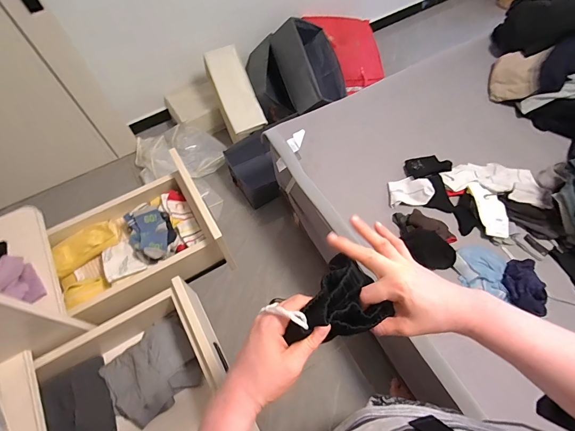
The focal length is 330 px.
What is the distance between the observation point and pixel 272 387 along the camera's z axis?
0.32m

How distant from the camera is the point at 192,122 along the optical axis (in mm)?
1820

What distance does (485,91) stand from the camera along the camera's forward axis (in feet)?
4.35

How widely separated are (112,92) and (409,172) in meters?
1.52

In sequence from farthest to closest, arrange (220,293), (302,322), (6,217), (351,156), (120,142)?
(120,142) → (220,293) → (351,156) → (6,217) → (302,322)

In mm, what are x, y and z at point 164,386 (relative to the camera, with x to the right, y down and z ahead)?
(-284, 395, 776)

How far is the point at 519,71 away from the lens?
127.0cm

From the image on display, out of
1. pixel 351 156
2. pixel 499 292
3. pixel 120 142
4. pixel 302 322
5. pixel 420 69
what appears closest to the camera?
pixel 302 322

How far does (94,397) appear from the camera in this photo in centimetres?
76.9

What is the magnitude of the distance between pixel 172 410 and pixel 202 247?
1.264 ft

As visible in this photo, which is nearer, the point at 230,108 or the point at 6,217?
the point at 6,217

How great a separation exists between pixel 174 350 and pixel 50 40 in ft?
4.25

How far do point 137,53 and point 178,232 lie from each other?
4.361ft

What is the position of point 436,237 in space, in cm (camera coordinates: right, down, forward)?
(44.0, 6.5, 98.7)

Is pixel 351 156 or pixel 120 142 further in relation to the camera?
pixel 120 142

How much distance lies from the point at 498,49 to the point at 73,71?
181.6 cm

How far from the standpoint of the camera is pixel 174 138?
1.85m

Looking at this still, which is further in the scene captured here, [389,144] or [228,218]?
[228,218]

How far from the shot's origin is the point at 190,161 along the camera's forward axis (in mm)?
1893

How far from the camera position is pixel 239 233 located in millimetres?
1582

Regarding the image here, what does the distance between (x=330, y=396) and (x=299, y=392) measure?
12.8cm

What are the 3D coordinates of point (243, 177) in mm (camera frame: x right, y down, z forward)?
(-215, -182, 1620)

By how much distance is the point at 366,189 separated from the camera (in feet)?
3.84
